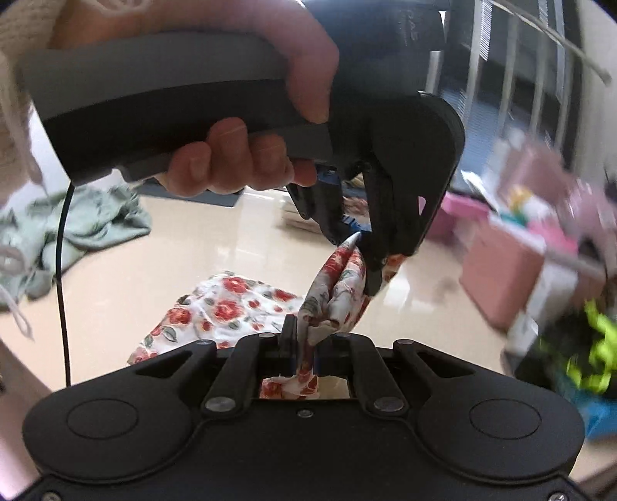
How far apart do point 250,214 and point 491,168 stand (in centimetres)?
66.6

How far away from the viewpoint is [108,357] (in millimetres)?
180

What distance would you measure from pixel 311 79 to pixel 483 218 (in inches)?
24.88

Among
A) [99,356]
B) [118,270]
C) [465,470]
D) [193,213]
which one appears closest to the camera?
[465,470]

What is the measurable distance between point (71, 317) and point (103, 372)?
0.082 metres

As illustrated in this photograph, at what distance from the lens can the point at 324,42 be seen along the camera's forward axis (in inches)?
3.01

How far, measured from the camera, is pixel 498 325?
334 mm

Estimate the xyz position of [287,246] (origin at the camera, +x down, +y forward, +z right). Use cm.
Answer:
(-0.9, 45.2, -2.7)

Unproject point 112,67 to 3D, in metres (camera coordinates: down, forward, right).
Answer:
(-0.047, 0.049, -0.049)

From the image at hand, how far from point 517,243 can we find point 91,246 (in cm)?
60.6

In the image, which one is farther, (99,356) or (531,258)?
(531,258)

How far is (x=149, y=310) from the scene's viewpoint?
0.806 feet

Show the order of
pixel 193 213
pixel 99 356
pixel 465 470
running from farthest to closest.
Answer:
pixel 193 213 > pixel 99 356 > pixel 465 470

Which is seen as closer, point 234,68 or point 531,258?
point 234,68

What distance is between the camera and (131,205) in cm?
42.0

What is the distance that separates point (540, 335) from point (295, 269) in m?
0.360

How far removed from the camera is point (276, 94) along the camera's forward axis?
3.48 inches

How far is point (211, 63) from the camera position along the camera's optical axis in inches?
2.65

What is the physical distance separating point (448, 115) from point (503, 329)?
0.356m

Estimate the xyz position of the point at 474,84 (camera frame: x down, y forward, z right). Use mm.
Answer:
(-507, 647, 510)

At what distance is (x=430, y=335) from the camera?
0.296 m

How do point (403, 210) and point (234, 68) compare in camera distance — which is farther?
point (403, 210)

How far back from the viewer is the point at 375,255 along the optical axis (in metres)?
0.175
